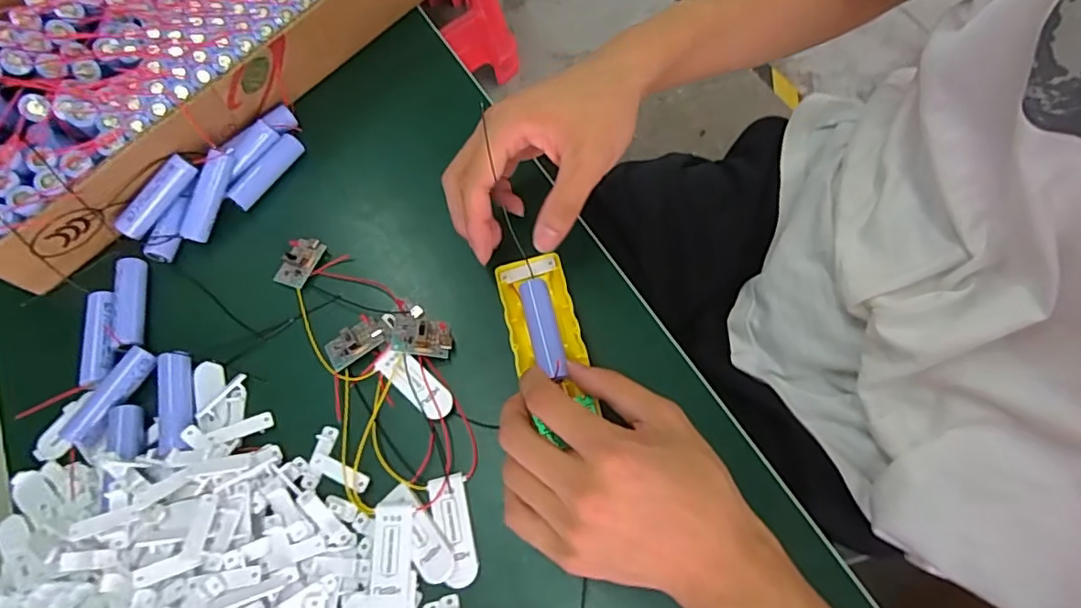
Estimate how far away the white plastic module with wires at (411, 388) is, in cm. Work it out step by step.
Edge pixels: (386, 352), (450, 412)
True size: about 5.4 cm
Apparent size = sqrt((450 - 386)^2 + (412 - 352)^2) = 88 px
Focal length: about 570 px
Distance = focal length * true size / apparent size = 570 * 5.4 / 88 = 35.0 cm
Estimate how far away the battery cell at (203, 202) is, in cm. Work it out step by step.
Edge pixels: (224, 152), (190, 240)
True size: about 6.9 cm
Apparent size = sqrt((224 - 190)^2 + (240 - 152)^2) = 94 px
Distance = focal length * true size / apparent size = 570 * 6.9 / 94 = 41.8 cm
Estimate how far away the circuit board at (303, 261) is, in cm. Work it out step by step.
Edge pixels: (313, 238), (287, 286)
True size: about 3.8 cm
Apparent size = sqrt((313 - 287)^2 + (286 - 238)^2) = 55 px
Distance = focal length * true size / apparent size = 570 * 3.8 / 55 = 39.4 cm
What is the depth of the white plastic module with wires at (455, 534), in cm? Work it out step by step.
Edge pixels: (444, 477), (461, 589)
True size: about 6.3 cm
Apparent size = sqrt((461 - 444)^2 + (589 - 477)^2) = 113 px
Distance = focal length * true size / apparent size = 570 * 6.3 / 113 = 31.8 cm
